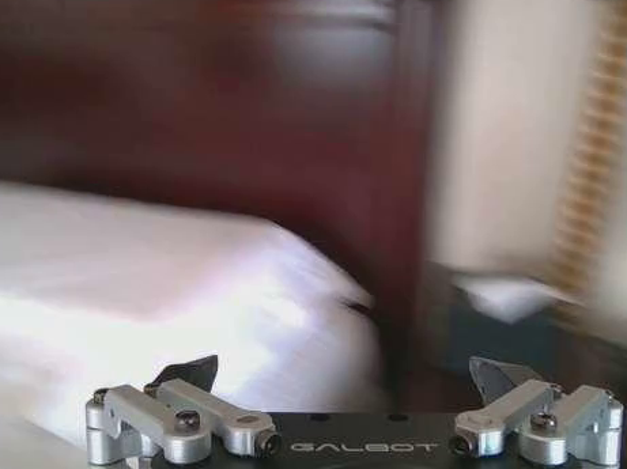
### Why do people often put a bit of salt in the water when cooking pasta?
Salting the water seasons the pasta as it cooks.

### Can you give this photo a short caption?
Blurry gripper view of a white bed

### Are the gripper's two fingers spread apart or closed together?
Spread apart

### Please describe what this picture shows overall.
This is a motion-blurred view of what looks like a bedroom, with white bedding in front of a dark reddish-brown wooden panel. To the right there is a pale wall with a tan patterned strip, and a dark bin-like object with something white on top. The silver and black gripper is visible along the bottom edge.

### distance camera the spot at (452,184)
roughly 93.7 centimetres

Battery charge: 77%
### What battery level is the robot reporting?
The robot reports a battery charge of 77%.

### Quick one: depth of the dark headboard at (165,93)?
roughly 92.6 centimetres

